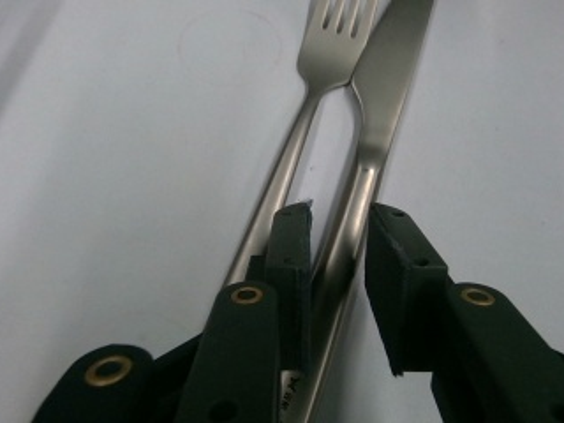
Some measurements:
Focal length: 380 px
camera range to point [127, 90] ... 14 cm
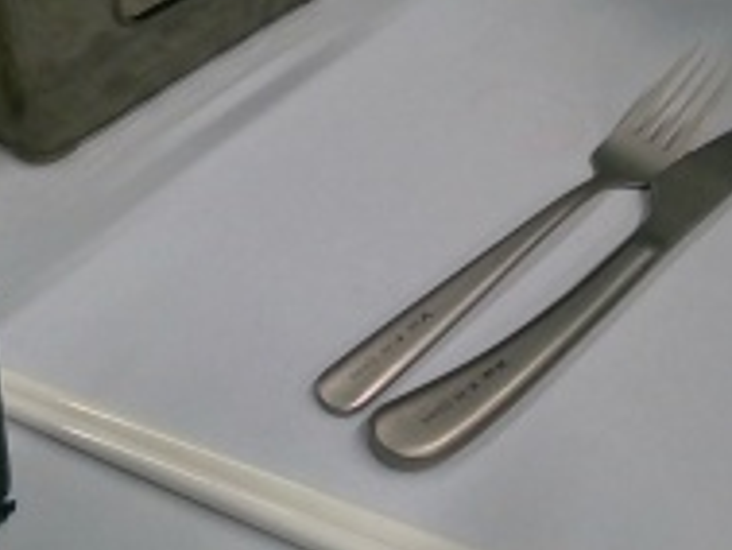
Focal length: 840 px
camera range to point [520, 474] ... 19 cm
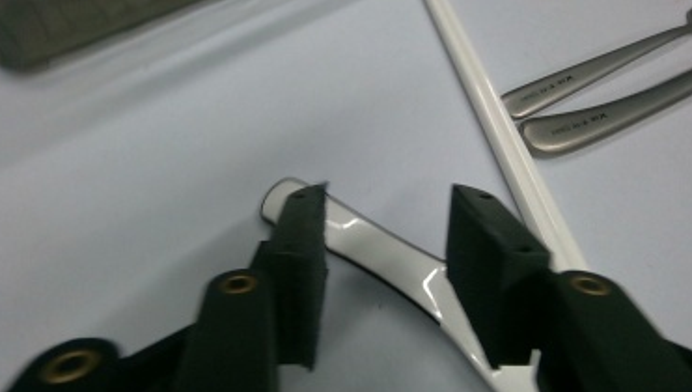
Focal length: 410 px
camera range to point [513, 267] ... 7 cm
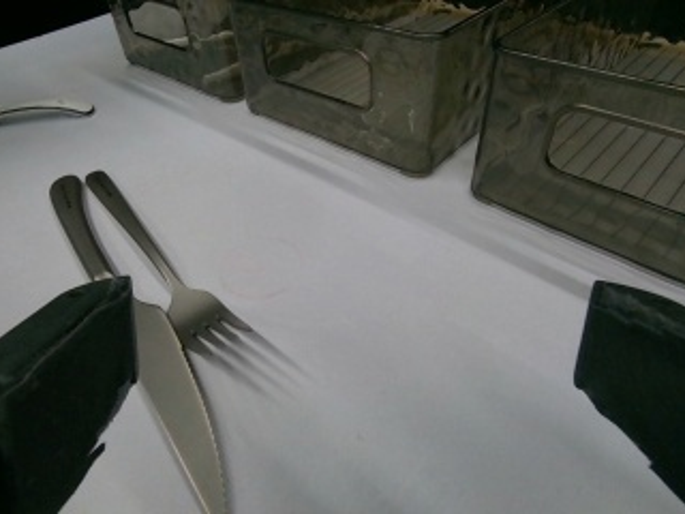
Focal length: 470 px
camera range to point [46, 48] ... 45 cm
